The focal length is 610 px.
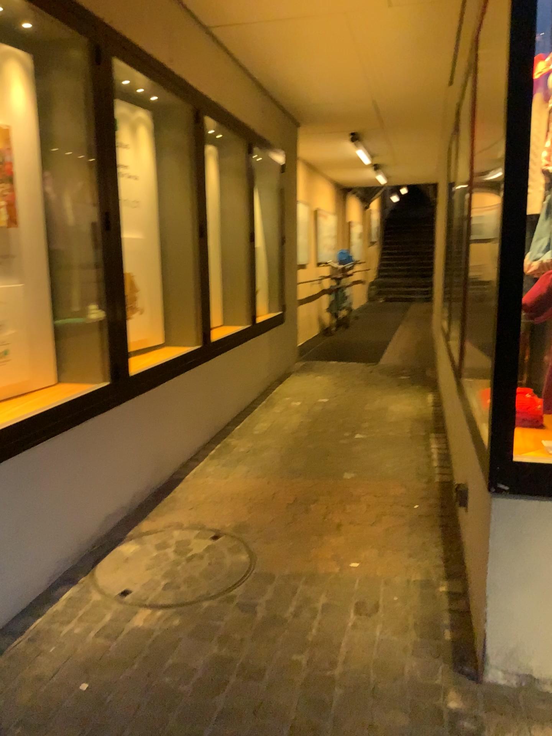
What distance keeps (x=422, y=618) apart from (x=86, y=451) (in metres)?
1.50

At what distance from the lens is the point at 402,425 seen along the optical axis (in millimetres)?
4426

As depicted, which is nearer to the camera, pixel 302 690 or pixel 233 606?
pixel 302 690

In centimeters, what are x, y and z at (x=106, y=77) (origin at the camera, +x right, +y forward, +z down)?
(-73, 264, -122)

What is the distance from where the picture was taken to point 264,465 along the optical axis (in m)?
3.61

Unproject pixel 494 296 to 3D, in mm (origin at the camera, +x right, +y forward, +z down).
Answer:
(557, 1547, -162)

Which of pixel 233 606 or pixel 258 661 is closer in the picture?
pixel 258 661

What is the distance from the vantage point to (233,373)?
4.80 metres

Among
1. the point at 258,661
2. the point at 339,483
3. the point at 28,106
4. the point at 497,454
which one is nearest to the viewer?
the point at 497,454

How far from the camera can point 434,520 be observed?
2.86 meters

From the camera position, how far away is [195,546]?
8.67ft

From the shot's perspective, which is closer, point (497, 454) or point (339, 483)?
point (497, 454)

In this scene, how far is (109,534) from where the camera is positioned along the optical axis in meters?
2.76

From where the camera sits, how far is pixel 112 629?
204 centimetres

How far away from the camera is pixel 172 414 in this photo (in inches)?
143

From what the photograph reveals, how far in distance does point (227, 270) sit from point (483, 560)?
3414 millimetres

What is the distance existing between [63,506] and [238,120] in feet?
11.0

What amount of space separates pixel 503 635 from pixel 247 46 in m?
3.78

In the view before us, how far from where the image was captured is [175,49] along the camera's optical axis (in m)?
3.48

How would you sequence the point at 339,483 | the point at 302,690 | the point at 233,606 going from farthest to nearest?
the point at 339,483 → the point at 233,606 → the point at 302,690

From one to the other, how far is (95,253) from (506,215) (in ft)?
5.99

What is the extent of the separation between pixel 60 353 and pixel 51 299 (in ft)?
0.82

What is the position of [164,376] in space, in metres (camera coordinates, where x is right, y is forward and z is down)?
(-0.63, 3.46, 0.09)
